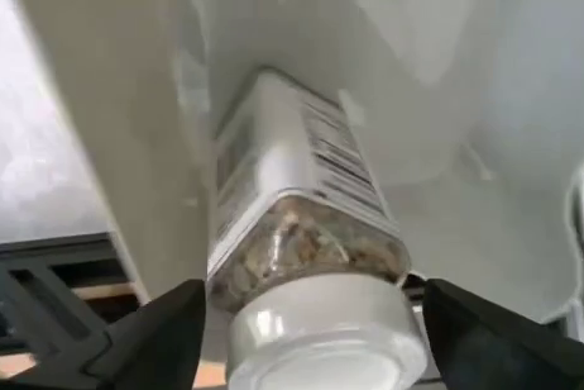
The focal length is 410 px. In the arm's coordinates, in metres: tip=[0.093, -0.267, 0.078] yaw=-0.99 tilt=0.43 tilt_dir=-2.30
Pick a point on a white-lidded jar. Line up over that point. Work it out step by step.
White-lidded jar: pixel (310, 270)
Spot straight below the gripper: (318, 300)
Error right in the image ≈ -0.004 m
Error up in the image ≈ 0.018 m
Image right, in the arm's axes = (cos(yaw), sin(yaw)) = (cos(-0.99), sin(-0.99)) = (0.549, -0.836)
Image up, in the arm's axes = (-sin(yaw), cos(yaw)) = (0.836, 0.549)
Move = error right × image right + error up × image up = -0.004 × (0.549, -0.836) + 0.018 × (0.836, 0.549) = (0.013, 0.013) m
Target = tip + move = (0.093, -0.267) + (0.013, 0.013) = (0.106, -0.254) m
Length of the move = √(0.013² + 0.013²) = 0.018 m
Lined up before the move (within 0.02 m)? 0.018 < 0.02, so yes
